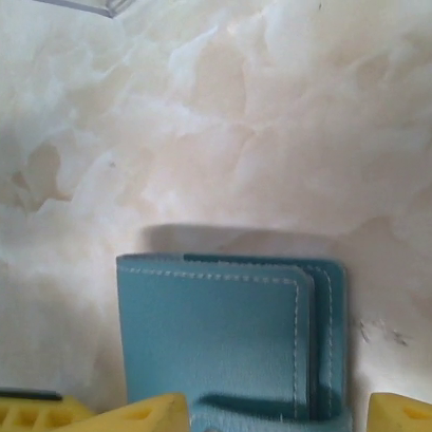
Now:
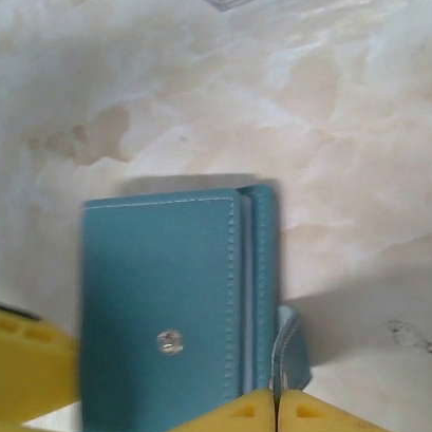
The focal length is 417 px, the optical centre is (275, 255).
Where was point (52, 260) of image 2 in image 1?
[31, 311]
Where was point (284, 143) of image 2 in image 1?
[207, 147]
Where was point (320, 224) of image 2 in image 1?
[262, 228]
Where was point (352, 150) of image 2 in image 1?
[275, 141]
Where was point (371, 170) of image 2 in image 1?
[299, 159]
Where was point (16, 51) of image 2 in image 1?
out of view
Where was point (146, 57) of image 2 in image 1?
[56, 85]
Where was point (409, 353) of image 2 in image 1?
[380, 347]
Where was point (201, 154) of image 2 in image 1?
[133, 177]
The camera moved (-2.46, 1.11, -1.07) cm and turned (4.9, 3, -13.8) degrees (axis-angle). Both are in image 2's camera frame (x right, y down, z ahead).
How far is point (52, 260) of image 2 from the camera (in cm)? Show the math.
In image 1: (31, 311)
Lens distortion: small
Corrected for the turn = (31, 311) rotated by (-4.9, -3, 13.8) degrees = (-13, 284)
Parallax in x = -13 - 52 = -65 px
Pixels from centre = -13 - 275 = -288 px
Depth = (focal length * move right - pixels from centre * move ahead) / parallax = (417 * (-2.46) - (-288) * (-1.07)) / (-65) = (-1025.82 - 308.16) / (-65) = -1333.98 / (-65) = 20.5 cm
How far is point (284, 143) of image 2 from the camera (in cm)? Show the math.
In image 1: (207, 147)
Lens distortion: small
Corrected for the turn = (207, 147) rotated by (-4.9, -3, 13.8) degrees = (209, 168)
Parallax in x = 209 - 284 = -75 px
Pixels from centre = 209 - 275 = -66 px
Depth = (focal length * move right - pixels from centre * move ahead) / parallax = (417 * (-2.46) - (-66) * (-1.07)) / (-75) = (-1025.82 - 70.62) / (-75) = -1096.44 / (-75) = 14.6 cm
